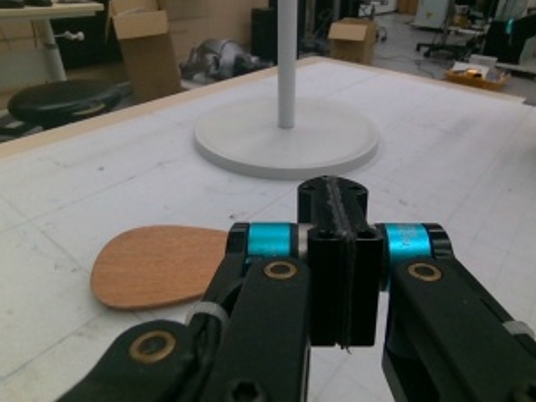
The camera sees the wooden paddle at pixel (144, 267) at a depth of 24.3 cm.
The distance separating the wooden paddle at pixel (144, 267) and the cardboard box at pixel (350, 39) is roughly 299.4 cm.
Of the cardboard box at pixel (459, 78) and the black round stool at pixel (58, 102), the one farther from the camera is the cardboard box.
